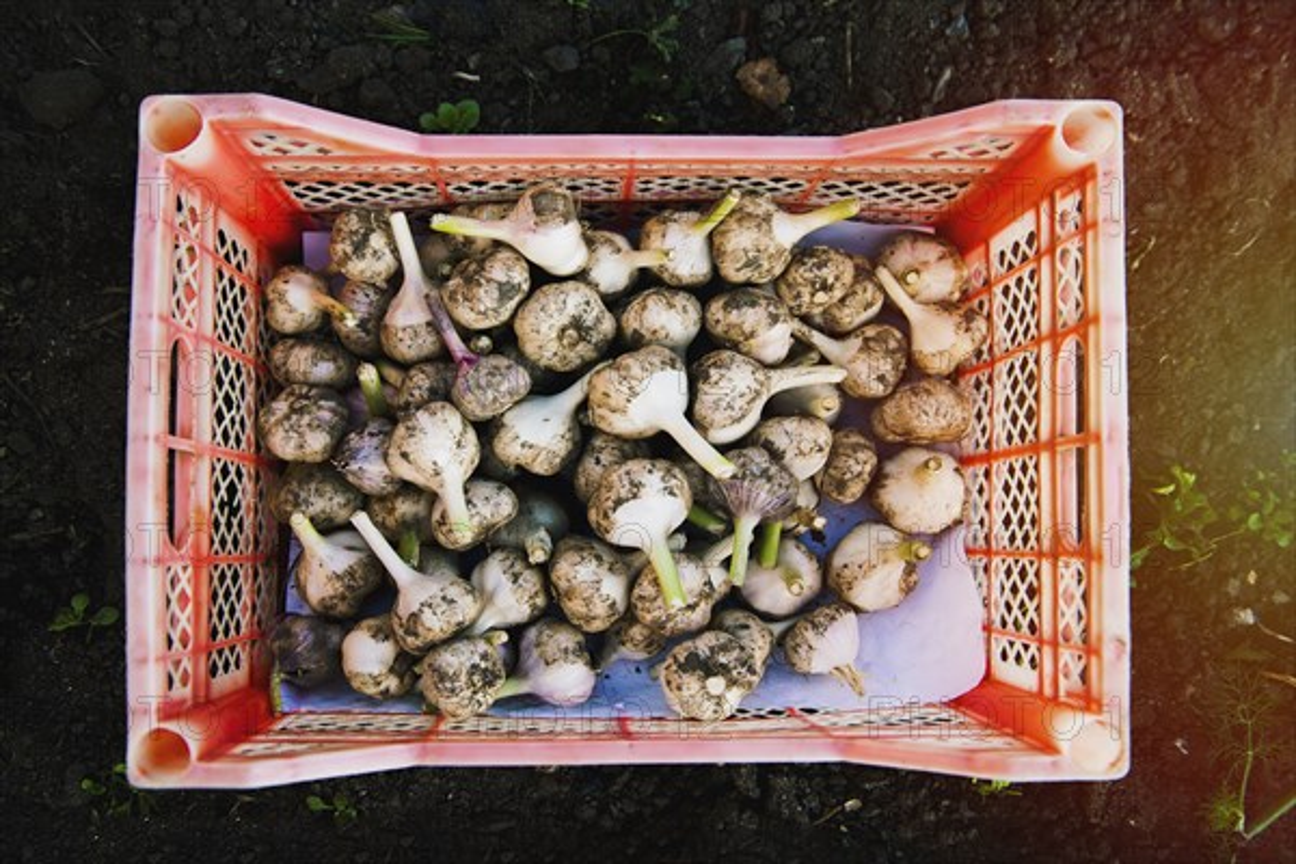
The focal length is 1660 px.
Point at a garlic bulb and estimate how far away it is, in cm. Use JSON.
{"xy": [532, 230], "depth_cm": 105.6}
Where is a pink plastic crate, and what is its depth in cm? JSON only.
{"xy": [895, 173], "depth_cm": 111.3}
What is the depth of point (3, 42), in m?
1.27
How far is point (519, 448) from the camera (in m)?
1.08
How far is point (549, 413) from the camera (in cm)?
108.6
